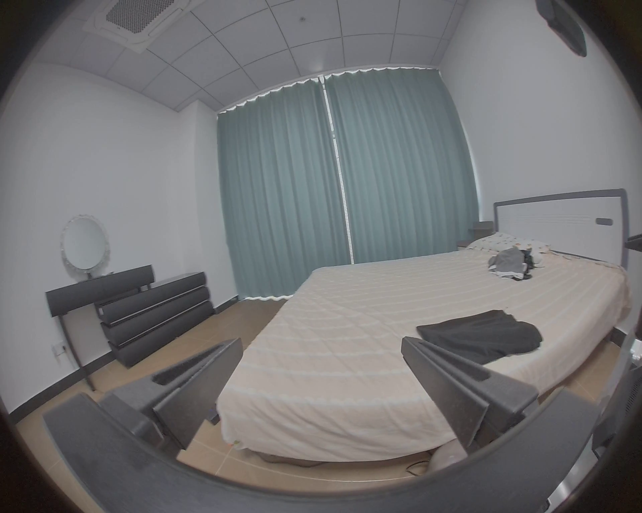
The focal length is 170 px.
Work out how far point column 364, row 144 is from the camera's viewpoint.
It's about 5.8 feet away.

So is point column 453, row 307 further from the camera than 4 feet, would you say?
No

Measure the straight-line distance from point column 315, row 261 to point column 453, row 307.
Straight line: 5.4 feet.

